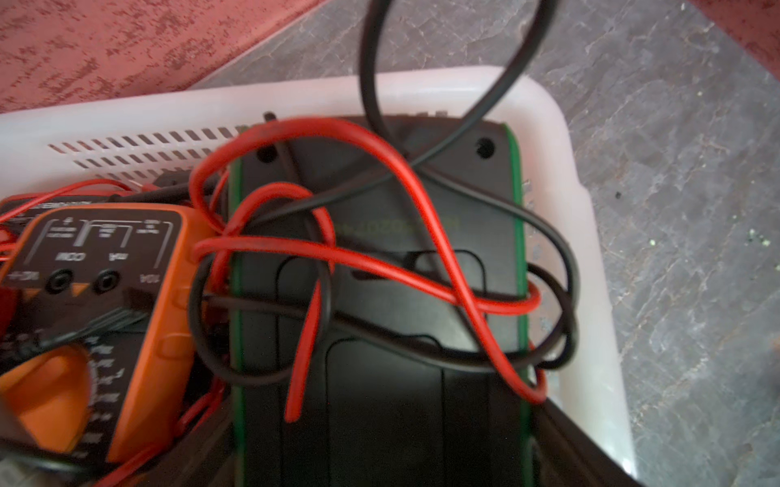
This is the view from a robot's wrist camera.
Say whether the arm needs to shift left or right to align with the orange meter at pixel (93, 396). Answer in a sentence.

It's left for the orange meter at pixel (93, 396).

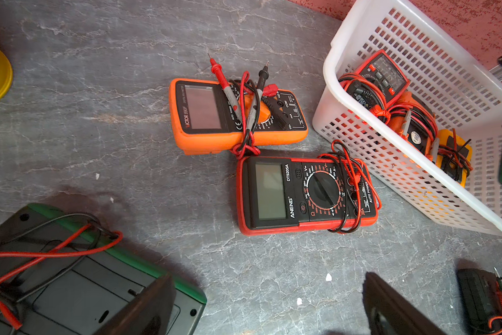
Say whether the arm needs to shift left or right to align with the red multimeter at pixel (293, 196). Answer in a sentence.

It's right for the red multimeter at pixel (293, 196).

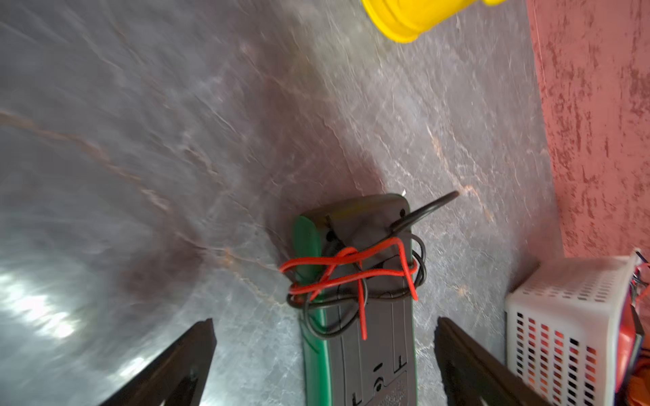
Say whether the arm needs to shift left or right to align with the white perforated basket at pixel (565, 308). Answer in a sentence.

It's right for the white perforated basket.

